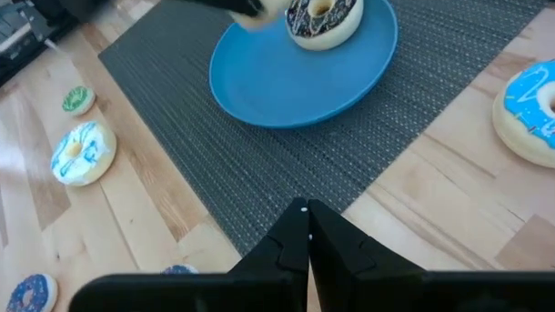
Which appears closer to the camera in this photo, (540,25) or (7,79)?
(540,25)

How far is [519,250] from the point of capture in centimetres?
20.1

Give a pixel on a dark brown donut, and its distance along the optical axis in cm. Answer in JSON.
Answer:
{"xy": [325, 15], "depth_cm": 31.1}

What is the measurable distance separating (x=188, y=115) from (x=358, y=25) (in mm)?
218

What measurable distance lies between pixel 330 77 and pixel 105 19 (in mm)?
502

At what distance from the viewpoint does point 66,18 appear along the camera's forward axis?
23.05 inches

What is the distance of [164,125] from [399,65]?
279 mm

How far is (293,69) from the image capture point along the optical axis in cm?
33.1

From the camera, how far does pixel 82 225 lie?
0.34m

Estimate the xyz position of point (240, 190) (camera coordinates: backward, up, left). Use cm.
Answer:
(-28.9, -3.4, 3.6)

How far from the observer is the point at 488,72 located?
0.877ft

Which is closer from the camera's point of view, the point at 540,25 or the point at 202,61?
the point at 540,25

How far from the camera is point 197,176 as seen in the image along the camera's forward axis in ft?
1.03

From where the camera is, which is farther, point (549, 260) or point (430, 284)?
point (549, 260)

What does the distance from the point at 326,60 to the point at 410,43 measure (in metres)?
0.09

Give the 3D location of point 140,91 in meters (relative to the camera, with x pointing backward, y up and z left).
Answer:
(-0.419, 0.092, 0.195)

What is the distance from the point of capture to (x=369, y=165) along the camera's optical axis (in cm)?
25.8

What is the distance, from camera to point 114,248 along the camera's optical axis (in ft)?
1.00
